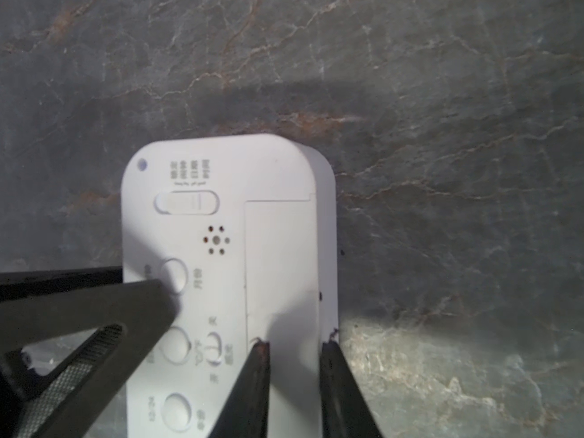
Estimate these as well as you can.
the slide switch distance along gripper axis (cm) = 3
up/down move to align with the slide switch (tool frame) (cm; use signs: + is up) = 4
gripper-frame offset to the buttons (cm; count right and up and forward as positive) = -4, 2, 2
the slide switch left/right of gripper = left
